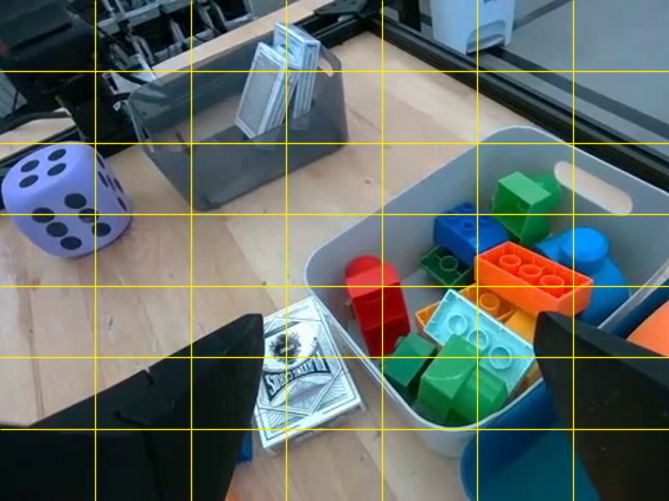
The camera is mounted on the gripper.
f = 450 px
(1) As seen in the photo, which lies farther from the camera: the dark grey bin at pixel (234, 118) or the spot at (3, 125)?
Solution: The spot at (3, 125)
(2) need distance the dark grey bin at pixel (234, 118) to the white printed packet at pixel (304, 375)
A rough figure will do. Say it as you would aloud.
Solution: Three hundred forty-seven millimetres
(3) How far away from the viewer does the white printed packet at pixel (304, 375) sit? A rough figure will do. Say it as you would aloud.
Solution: Two hundred ninety-five millimetres
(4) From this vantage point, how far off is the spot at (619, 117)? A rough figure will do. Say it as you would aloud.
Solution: One thousand five hundred seventy-seven millimetres
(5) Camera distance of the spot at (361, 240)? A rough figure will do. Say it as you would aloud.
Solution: Two hundred ninety-three millimetres
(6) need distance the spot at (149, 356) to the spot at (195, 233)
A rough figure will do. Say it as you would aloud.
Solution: One hundred twenty-seven millimetres
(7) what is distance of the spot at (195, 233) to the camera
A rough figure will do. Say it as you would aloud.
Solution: Four hundred thirty-three millimetres
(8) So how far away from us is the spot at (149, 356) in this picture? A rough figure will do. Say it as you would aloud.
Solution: Three hundred fifty-four millimetres
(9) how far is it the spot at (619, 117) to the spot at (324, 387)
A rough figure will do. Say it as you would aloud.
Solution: One thousand seven hundred fifty-three millimetres
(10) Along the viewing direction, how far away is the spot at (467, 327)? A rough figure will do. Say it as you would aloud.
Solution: Two hundred sixty-three millimetres
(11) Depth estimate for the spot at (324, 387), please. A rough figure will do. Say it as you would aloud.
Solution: Two hundred eighty-seven millimetres
